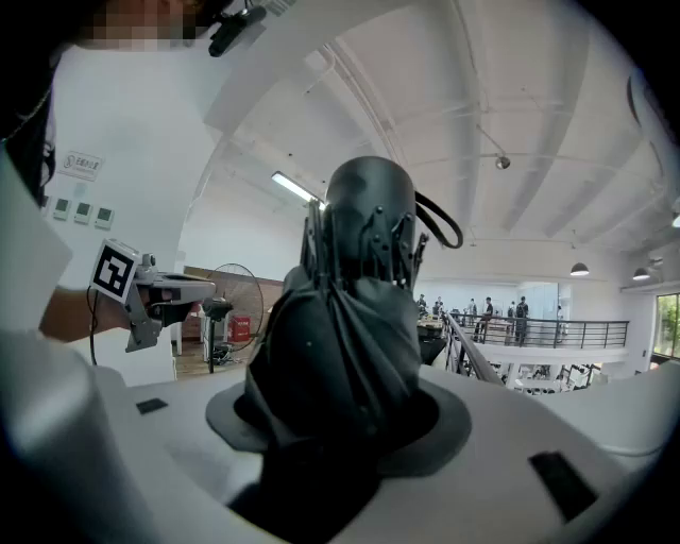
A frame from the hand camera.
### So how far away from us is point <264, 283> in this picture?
Approx. 132.9 inches.

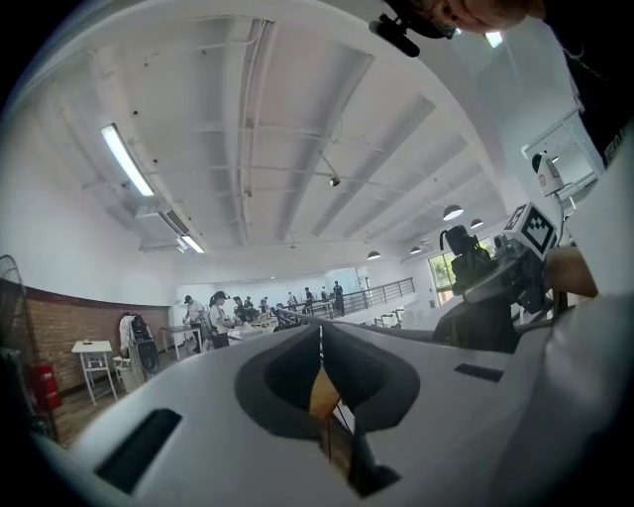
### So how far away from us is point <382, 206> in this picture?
Approx. 171.1 inches.

